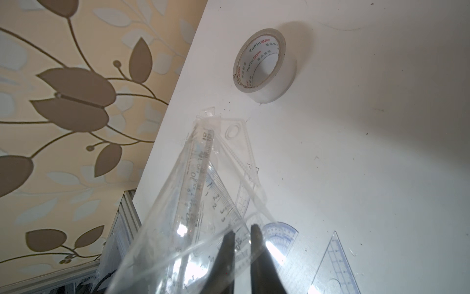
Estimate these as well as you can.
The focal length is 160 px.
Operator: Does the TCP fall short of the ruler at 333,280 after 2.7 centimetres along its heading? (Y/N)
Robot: Y
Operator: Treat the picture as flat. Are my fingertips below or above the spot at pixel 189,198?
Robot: below
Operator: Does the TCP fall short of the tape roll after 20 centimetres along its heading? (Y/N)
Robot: Y
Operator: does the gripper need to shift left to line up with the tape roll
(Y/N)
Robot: N
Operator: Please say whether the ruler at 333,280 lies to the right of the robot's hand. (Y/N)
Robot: Y
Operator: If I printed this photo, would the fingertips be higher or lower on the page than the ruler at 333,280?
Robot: higher
